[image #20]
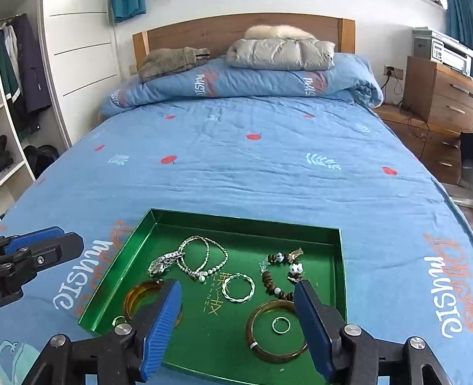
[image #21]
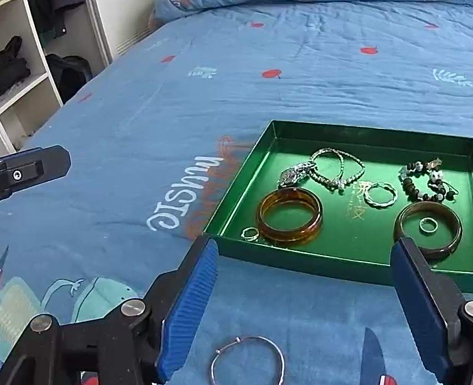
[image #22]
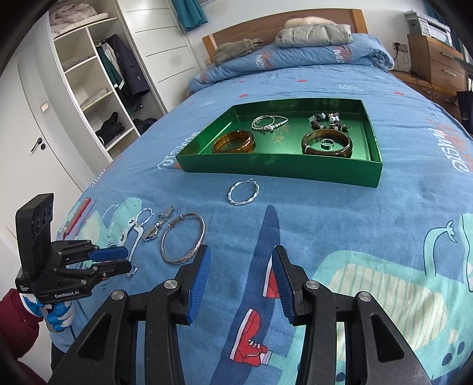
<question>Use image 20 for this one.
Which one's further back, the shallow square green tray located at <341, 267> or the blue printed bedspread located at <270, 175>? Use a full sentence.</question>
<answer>Comparing the shallow square green tray located at <341, 267> with the blue printed bedspread located at <270, 175>, the object at greater depth is the blue printed bedspread.</answer>
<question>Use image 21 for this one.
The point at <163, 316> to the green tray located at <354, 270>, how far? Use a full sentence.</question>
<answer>A string stretched from the point at <163, 316> to the green tray located at <354, 270> would measure 24.7 cm.</answer>
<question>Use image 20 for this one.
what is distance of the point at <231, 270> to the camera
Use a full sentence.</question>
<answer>Along the camera's viewing axis, the point at <231, 270> is 29.8 cm out.</answer>
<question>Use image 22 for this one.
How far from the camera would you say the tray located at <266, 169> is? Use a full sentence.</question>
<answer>The distance between the lens and the tray located at <266, 169> is 22.3 cm.</answer>
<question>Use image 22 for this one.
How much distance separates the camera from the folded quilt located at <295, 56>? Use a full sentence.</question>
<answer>The photo places the folded quilt located at <295, 56> at a depth of 86.6 cm.</answer>
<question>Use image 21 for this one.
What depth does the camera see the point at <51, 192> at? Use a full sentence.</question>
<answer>From where the picture was taken, the point at <51, 192> is about 54.8 cm away.</answer>
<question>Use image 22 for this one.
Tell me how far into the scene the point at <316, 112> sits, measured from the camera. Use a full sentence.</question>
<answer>The photo places the point at <316, 112> at a depth of 31.8 cm.</answer>
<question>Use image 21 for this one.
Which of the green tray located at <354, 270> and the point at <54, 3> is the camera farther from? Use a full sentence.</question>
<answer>Between the green tray located at <354, 270> and the point at <54, 3>, the object deeper in the scene is the point at <54, 3>.</answer>
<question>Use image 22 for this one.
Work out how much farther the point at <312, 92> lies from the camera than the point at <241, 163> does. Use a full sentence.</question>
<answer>Taking the point at <241, 163> as the reference, the point at <312, 92> is farther away by 21.6 cm.</answer>
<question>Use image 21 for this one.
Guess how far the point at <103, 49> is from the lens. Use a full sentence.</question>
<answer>The depth of the point at <103, 49> is 144.0 cm.</answer>
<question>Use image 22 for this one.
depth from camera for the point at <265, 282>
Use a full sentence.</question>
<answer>From where the picture was taken, the point at <265, 282> is about 14.4 cm away.</answer>
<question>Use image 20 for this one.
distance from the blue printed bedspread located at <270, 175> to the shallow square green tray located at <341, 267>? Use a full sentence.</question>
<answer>The blue printed bedspread located at <270, 175> and the shallow square green tray located at <341, 267> sit about 27.3 cm from each other.</answer>
